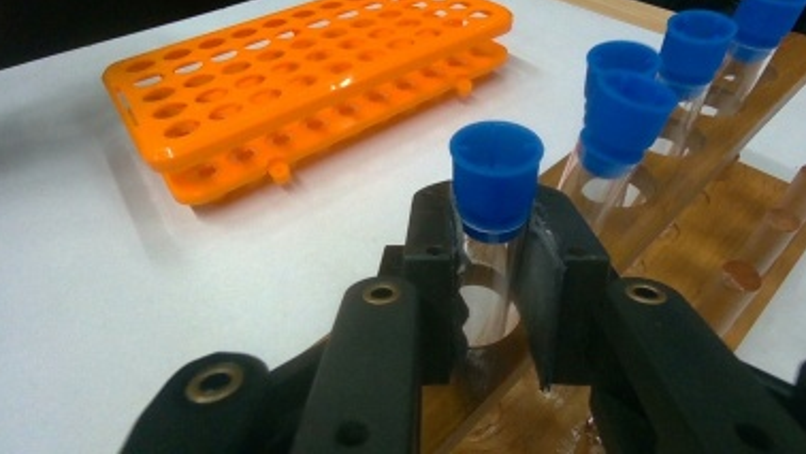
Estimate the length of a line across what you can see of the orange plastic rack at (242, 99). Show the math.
True size ≈ 23.3 cm
Edge pixels: (135, 141), (508, 27)
Size in pixels = √((508 - 135)² + (141 - 27)²) = 390 px
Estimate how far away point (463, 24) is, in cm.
31.5
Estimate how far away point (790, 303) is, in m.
0.198
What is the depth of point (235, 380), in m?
0.056
